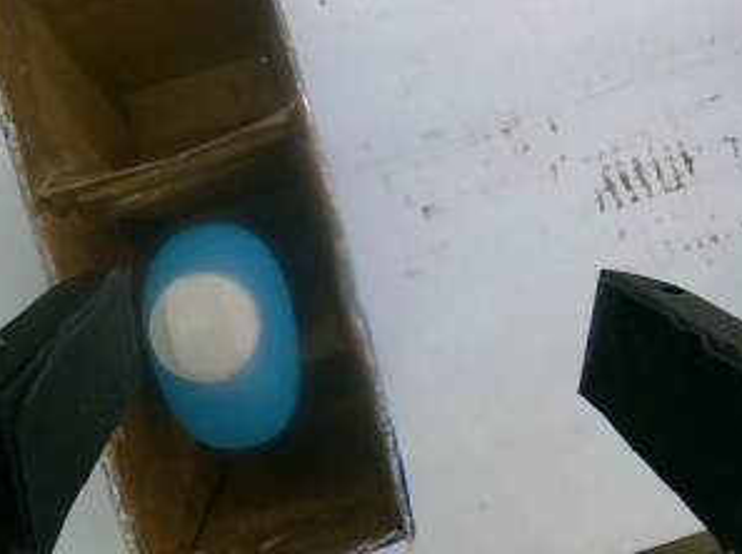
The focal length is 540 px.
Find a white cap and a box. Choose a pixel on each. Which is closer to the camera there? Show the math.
White cap: at (203, 328), depth ≈ 15.9 cm
Box: at (151, 106), depth ≈ 35.4 cm
Comparison: 15.9 < 35.4
Closer: white cap
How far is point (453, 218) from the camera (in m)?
0.359
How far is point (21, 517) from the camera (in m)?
0.065
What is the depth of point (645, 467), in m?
0.359
